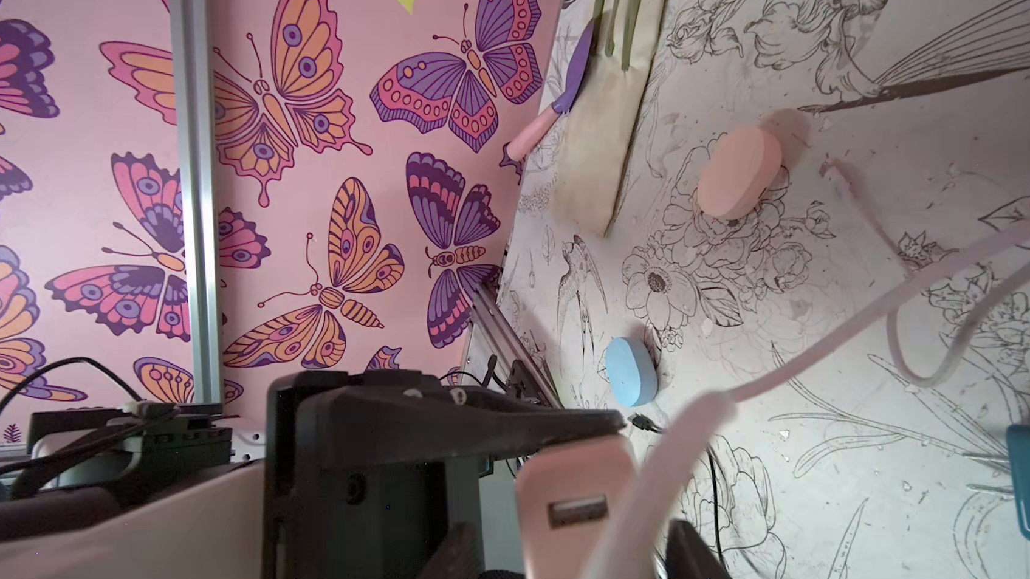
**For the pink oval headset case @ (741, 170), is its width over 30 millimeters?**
yes

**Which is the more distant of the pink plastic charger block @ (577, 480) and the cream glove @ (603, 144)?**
the cream glove

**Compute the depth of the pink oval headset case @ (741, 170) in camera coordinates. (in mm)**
270 millimeters

